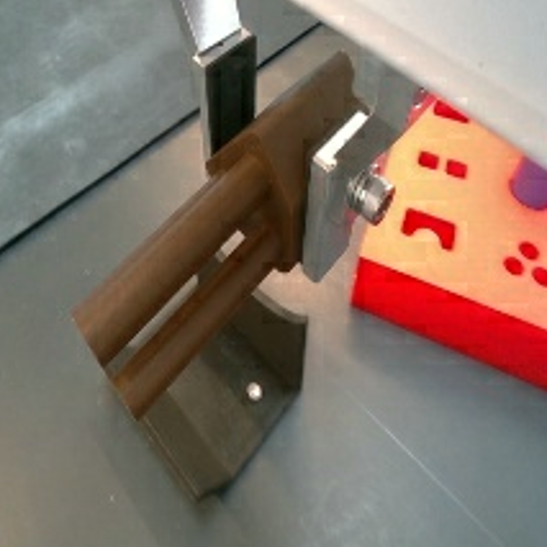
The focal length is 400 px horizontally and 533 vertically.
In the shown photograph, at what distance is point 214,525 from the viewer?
268mm

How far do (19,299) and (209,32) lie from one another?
0.33m

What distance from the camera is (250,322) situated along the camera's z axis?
0.31 metres

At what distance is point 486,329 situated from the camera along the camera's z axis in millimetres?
310

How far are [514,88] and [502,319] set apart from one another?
0.897 ft

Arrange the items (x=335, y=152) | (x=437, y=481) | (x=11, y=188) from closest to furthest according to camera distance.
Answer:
(x=335, y=152)
(x=437, y=481)
(x=11, y=188)

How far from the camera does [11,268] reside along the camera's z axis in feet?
1.24

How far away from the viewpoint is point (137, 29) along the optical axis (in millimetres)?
465

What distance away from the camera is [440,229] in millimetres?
345

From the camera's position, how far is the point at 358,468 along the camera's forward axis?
0.29 metres

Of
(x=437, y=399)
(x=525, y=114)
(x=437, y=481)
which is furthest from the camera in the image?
(x=437, y=399)

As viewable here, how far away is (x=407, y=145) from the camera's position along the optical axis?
0.39 m

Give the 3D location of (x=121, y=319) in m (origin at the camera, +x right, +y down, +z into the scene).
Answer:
(-0.038, 0.009, 0.099)

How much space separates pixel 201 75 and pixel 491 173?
32.5 cm

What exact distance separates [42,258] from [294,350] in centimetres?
26.9

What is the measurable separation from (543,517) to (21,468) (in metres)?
0.37

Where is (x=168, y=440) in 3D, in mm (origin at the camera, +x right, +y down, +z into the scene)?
(-71, 84, 264)

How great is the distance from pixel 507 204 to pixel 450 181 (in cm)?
4.7

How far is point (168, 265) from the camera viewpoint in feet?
0.34

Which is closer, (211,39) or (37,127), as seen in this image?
(211,39)

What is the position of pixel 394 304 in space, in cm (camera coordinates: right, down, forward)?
(10.0, 1.9, 33.6)

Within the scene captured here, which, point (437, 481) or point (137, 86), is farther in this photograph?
point (137, 86)

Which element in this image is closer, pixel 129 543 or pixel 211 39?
pixel 211 39
